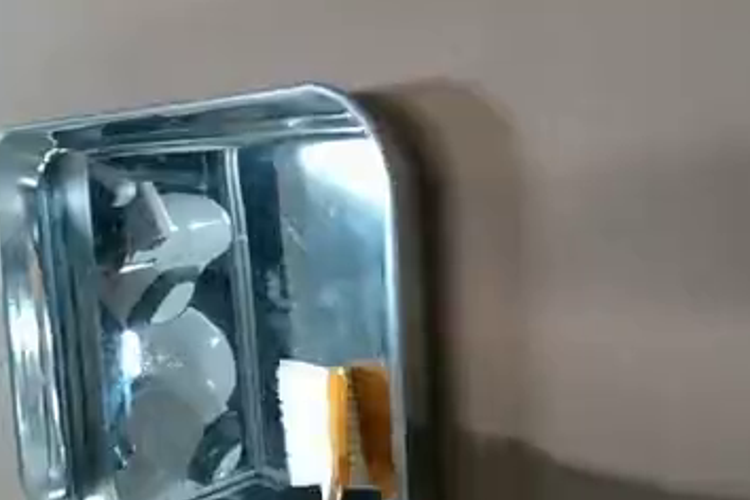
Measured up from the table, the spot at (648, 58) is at 0.0 cm.
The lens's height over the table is 15.1 cm.
